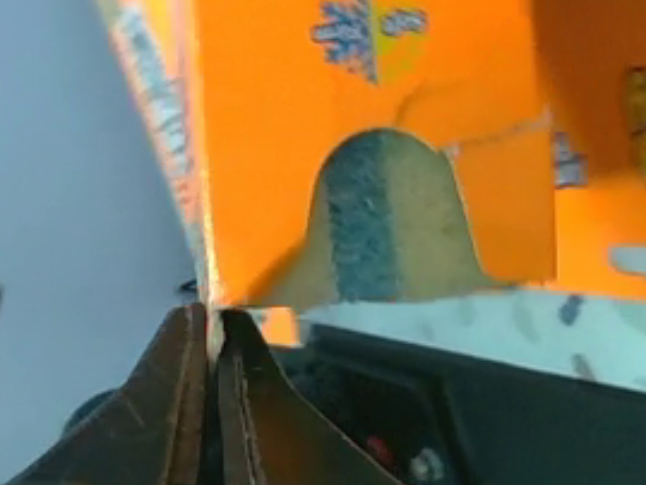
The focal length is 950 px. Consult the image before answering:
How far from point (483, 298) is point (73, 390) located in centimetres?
45.5

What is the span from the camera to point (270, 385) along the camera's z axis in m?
0.112

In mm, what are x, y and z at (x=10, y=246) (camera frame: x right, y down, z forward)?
(-231, 3, 681)

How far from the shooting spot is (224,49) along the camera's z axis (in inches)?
4.85

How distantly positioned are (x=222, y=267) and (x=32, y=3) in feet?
2.028

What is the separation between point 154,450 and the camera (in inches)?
3.54

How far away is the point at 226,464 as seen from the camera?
8.8cm

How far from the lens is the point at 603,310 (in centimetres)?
27.3

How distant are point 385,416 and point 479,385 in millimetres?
77

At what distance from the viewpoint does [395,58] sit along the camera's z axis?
0.126 metres

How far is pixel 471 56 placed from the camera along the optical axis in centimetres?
12.8

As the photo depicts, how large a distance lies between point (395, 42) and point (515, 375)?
0.719 ft

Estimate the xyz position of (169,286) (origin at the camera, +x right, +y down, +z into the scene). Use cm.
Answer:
(-12.0, 3.4, 72.8)

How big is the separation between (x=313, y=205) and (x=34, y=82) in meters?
0.607

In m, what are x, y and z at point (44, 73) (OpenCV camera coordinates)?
(-0.208, -0.126, 0.686)

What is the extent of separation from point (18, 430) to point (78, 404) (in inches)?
1.90

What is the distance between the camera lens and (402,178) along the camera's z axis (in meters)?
0.128

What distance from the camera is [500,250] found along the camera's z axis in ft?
0.431
